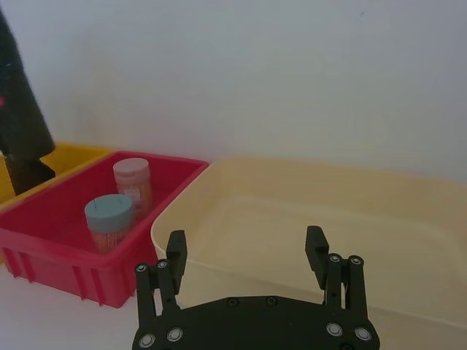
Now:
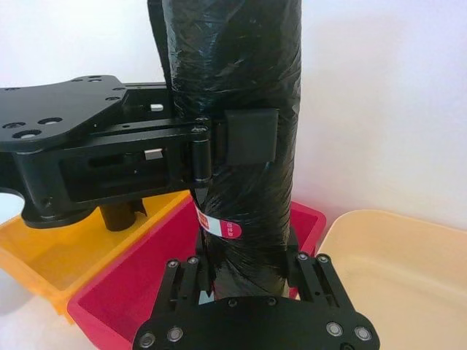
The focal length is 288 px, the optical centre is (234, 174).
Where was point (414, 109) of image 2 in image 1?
[254, 74]
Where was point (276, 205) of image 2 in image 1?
moved
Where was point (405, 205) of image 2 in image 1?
[265, 150]
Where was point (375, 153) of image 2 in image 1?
[238, 111]
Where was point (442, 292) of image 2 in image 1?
[296, 210]
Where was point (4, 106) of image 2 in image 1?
out of view
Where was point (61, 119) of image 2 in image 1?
out of view
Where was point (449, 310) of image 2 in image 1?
[298, 219]
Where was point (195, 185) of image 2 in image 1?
moved
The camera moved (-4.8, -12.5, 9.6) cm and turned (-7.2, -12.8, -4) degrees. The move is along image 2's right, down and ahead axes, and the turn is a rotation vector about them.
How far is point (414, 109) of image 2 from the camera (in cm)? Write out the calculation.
Same point in image 1: (254, 74)
Lens distortion: small
Corrected for the turn = (254, 74) rotated by (7.2, 12.8, 4) degrees = (333, 30)
Parallax in x = 333 - 414 = -81 px
Pixels from centre = 333 - 234 = 99 px
Depth = (focal length * move right - pixels from centre * move ahead) / parallax = (288 * (-4.8) - 99 * 9.6) / (-81) = (-1382.4 - 950.4) / (-81) = -2332.8 / (-81) = 28.8 cm
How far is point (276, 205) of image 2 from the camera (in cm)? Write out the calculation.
Same point in image 1: it moved, so can't triangulate
Depth by eye ~ 13.2 cm
